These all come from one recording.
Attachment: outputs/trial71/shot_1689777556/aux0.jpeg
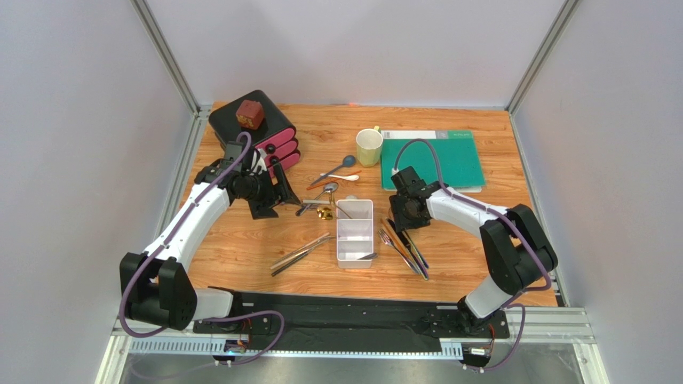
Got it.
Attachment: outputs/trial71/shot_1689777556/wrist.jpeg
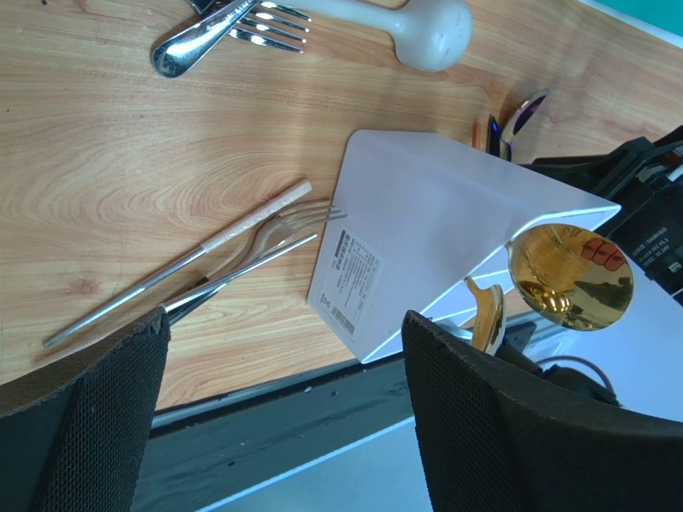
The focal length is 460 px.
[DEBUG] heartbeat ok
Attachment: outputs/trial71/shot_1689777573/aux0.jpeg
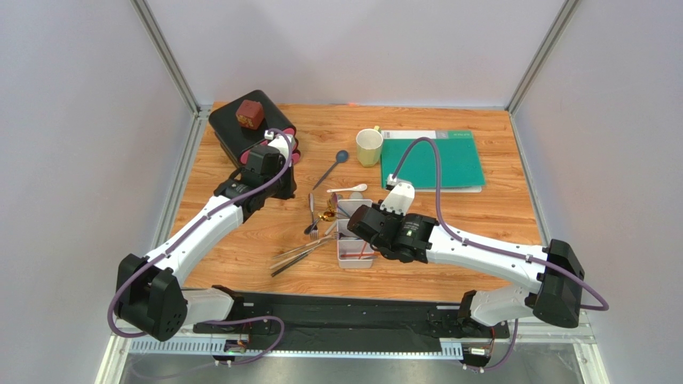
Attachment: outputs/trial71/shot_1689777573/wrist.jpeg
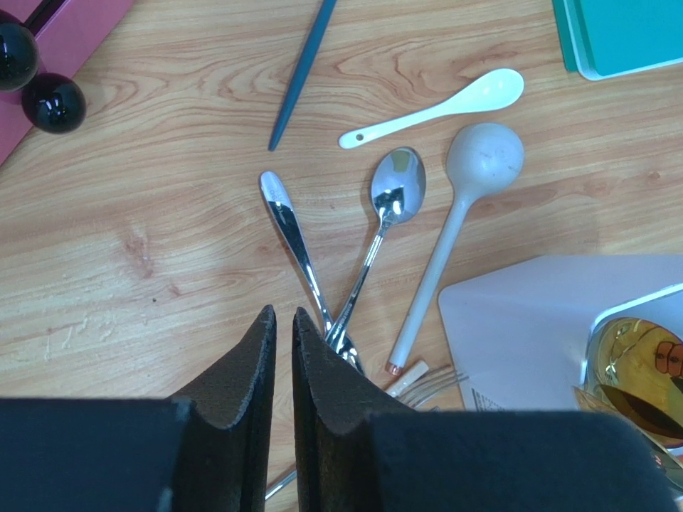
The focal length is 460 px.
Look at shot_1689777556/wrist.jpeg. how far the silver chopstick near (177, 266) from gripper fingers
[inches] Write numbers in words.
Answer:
six inches
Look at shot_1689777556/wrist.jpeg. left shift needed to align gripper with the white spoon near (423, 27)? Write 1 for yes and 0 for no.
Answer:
0
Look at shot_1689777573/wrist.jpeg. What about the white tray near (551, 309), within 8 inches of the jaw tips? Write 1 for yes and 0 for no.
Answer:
1
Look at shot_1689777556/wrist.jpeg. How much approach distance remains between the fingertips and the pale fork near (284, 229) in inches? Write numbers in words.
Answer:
five inches
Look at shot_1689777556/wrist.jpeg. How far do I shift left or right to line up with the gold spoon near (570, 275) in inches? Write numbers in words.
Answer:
right by five inches
